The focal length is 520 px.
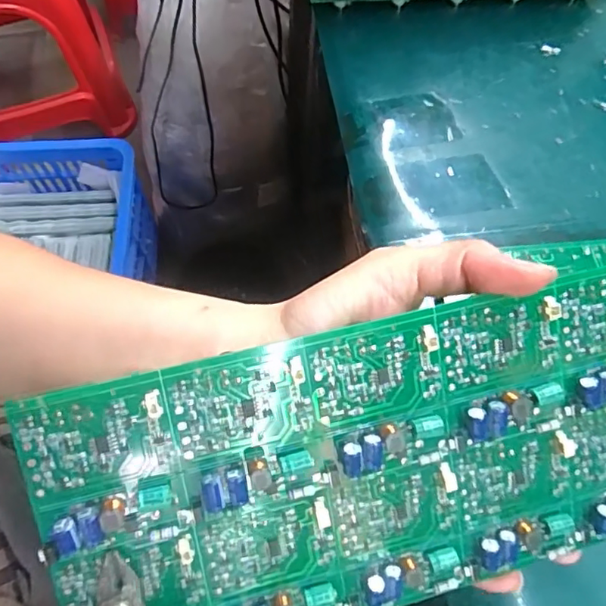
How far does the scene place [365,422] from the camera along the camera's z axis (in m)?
0.181

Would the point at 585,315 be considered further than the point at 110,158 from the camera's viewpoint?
No

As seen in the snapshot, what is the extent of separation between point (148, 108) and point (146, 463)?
2.579ft

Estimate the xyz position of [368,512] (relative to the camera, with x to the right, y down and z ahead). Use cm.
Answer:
(2.1, 7.1, 19.1)

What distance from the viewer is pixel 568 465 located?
0.208 metres

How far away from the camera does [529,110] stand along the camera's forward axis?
35.9 cm

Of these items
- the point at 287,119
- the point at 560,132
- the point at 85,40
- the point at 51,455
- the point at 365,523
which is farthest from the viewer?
the point at 85,40

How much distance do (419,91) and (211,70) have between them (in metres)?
0.450

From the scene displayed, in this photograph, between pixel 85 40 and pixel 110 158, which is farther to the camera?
pixel 85 40

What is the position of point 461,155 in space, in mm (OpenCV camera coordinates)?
(104, -99, 345)

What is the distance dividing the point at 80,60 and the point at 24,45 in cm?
49.4

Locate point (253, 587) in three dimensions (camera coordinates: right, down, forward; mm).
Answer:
(-18, 95, 188)

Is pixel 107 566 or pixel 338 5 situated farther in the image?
pixel 338 5

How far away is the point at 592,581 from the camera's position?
26.5 cm

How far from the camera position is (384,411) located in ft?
0.597

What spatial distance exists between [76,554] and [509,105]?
0.358 metres

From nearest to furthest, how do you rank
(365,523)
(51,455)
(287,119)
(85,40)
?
(51,455) < (365,523) < (287,119) < (85,40)

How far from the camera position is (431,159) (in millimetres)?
343

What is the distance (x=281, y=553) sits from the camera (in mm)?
187

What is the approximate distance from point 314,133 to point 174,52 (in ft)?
0.785

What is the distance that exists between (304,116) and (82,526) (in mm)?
683

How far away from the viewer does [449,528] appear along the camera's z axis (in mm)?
202

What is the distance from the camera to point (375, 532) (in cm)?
19.4
